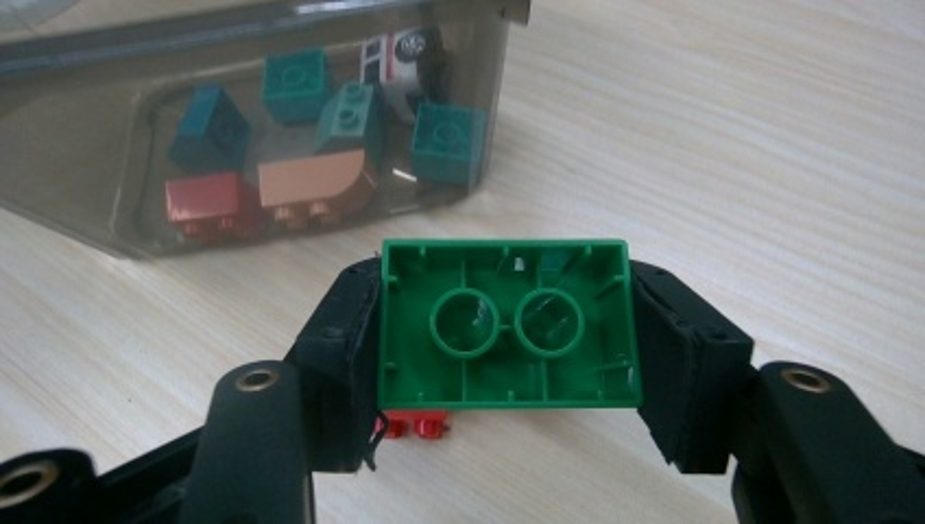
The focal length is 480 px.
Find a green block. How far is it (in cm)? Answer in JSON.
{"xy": [352, 123], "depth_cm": 16.1}
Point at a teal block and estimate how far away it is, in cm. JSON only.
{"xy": [448, 147], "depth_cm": 19.1}
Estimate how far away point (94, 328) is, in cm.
22.3
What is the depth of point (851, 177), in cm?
23.6
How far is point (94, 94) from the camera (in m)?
0.128
